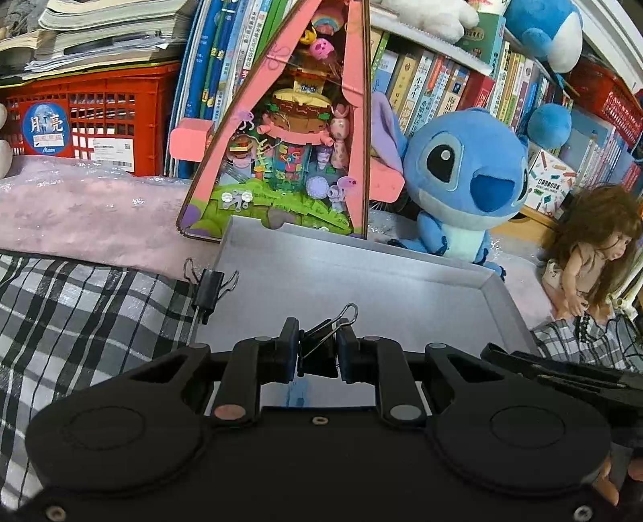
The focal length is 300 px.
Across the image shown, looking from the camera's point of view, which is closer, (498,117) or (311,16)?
(311,16)

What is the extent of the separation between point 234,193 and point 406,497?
0.254 meters

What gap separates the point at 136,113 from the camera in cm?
25.7

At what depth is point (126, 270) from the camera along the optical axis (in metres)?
0.202

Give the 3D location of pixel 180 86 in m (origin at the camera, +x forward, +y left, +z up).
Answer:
(0.267, 0.153, 0.183)

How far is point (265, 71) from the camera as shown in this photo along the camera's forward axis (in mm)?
178

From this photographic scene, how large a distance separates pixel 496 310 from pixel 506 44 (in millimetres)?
372

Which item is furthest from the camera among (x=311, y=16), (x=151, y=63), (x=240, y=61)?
(x=240, y=61)

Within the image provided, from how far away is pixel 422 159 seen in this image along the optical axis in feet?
0.863

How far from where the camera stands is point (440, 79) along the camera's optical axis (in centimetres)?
31.1

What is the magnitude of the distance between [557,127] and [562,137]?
19mm

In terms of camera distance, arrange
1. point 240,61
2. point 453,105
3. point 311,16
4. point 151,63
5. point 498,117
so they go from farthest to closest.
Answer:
1. point 498,117
2. point 453,105
3. point 240,61
4. point 151,63
5. point 311,16

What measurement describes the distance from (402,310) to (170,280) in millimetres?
201

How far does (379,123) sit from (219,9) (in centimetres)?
20.9

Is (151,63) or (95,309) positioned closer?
(95,309)

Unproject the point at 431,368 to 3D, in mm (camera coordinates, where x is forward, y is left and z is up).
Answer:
(84, -35, -36)

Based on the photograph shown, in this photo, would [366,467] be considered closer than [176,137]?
Yes

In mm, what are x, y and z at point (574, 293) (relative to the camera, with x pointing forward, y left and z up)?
(338, -399, -64)

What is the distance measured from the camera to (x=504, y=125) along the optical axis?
0.801 feet

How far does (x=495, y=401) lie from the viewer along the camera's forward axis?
5.6 cm

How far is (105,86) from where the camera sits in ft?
0.746

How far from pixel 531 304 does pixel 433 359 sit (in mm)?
379

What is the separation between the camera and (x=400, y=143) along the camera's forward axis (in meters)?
0.285
